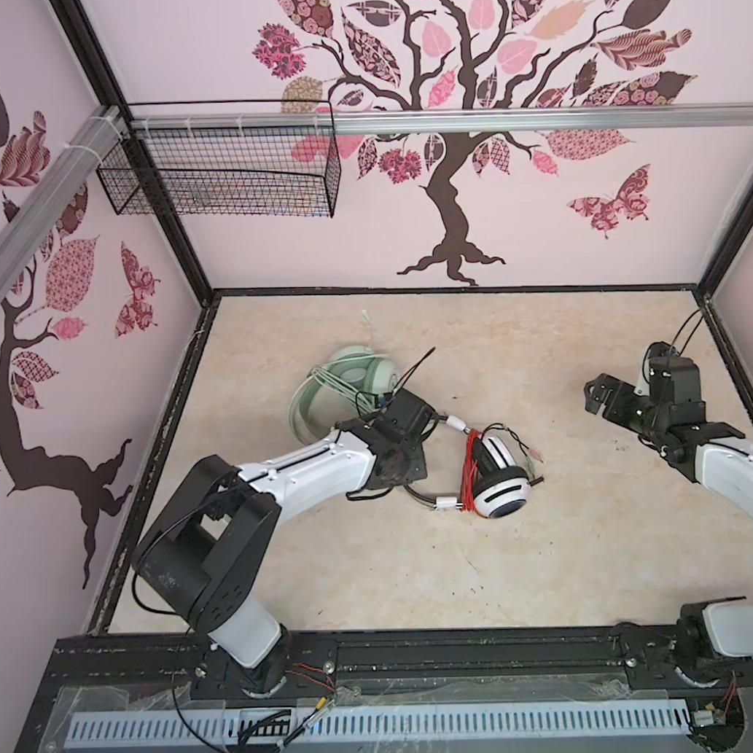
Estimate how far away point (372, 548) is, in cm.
87.8
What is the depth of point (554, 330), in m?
1.163
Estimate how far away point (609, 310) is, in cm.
119.9
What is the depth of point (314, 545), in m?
0.896
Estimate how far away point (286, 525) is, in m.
0.895
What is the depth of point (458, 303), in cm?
121.1
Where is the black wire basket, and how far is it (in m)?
(274, 171), 0.806 m
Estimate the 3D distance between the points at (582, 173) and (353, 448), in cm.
75.1
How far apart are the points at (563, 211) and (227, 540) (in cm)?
93.7
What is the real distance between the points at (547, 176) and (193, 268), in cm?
78.7
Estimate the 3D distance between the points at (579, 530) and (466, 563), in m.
0.199
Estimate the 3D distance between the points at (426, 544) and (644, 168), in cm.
83.1
